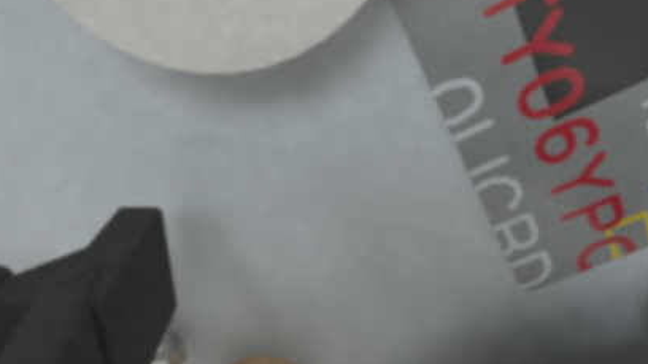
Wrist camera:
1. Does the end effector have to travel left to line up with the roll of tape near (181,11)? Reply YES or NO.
YES.
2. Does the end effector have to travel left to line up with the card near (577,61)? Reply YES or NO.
NO.
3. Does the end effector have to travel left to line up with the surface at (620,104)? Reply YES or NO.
NO.
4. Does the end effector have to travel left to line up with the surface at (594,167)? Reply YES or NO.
NO.
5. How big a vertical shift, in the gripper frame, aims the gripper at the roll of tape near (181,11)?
1.9 inches up.
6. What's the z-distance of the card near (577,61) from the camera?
3.5 inches.
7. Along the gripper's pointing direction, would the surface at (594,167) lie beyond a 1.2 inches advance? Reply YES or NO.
NO.
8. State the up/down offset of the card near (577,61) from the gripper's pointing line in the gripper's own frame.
1.5 inches up.
